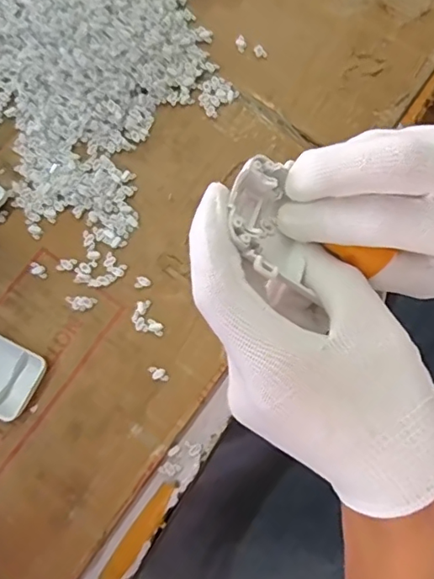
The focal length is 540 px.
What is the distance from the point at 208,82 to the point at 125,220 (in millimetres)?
126

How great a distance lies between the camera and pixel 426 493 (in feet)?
0.708

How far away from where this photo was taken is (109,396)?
374 millimetres

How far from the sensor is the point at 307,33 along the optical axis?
0.417m

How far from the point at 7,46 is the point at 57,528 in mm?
347

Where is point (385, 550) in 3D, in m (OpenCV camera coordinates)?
(0.072, 0.111, 0.236)

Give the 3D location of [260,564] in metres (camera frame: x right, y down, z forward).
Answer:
(0.039, 0.243, 0.498)

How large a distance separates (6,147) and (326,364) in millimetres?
318

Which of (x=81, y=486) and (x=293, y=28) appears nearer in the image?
(x=81, y=486)

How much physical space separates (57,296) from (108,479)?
0.419 feet

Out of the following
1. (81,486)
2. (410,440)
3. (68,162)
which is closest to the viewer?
(410,440)

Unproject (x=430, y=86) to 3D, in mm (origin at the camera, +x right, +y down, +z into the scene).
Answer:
(170, -162, 413)

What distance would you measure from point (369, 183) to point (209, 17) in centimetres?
28.9

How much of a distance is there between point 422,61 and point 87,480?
0.395 m

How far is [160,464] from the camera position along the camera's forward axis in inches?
14.50

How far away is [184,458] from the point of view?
0.372 m

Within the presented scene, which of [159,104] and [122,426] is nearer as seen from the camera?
[122,426]

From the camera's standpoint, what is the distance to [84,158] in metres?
0.406

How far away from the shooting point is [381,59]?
413 millimetres

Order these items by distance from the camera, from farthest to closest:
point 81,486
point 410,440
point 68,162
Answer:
point 68,162 > point 81,486 > point 410,440

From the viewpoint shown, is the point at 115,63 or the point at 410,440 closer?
the point at 410,440

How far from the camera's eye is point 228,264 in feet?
0.679

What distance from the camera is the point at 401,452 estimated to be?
209 mm
